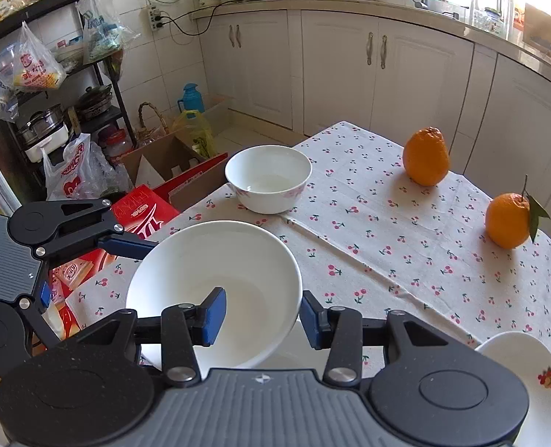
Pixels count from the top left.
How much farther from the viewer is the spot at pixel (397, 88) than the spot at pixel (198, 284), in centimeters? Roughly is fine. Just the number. 73
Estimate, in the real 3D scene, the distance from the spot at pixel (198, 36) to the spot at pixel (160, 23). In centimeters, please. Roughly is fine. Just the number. 32
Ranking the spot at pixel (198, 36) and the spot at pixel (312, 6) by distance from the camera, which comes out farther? spot at pixel (198, 36)
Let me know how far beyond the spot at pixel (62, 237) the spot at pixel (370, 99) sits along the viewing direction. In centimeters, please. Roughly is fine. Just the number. 87
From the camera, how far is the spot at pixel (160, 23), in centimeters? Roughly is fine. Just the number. 119
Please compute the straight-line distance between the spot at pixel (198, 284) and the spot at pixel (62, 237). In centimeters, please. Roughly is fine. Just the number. 11
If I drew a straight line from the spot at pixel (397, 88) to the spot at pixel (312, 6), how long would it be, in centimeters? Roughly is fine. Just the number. 49
